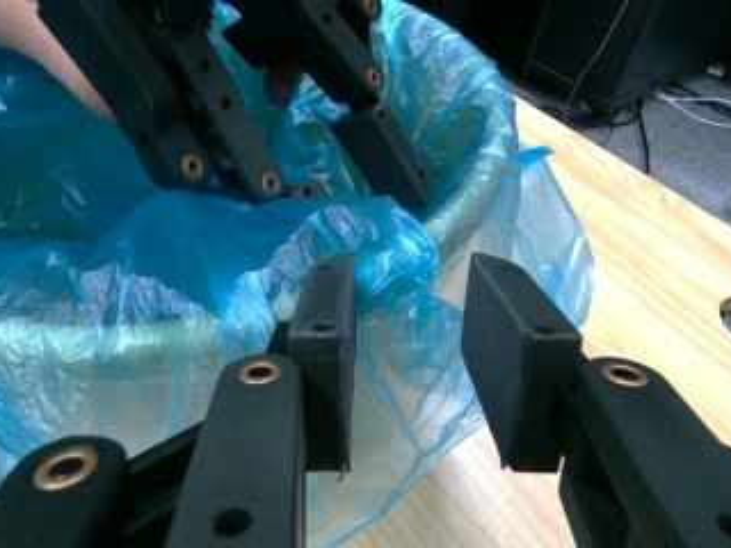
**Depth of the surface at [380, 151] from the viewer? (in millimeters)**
169 millimeters.

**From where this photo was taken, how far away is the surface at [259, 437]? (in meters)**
0.058 meters.

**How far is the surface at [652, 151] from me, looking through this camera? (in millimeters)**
1573 millimeters.

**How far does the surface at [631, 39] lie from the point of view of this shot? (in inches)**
54.0 inches.

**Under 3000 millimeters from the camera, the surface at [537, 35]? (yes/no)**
Yes.

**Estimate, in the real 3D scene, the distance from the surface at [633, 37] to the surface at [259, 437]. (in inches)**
65.2 inches.

